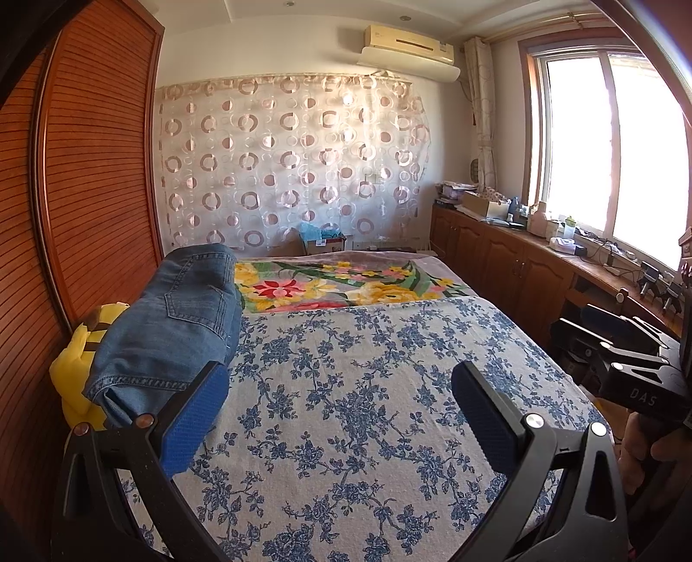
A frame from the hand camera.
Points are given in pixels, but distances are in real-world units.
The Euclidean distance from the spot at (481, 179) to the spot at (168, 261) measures two hundred eighteen centimetres.
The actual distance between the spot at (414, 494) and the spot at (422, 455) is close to five centimetres.
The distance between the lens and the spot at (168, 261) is thirty-four centimetres.
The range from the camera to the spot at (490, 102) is one hundred forty-nine centimetres.
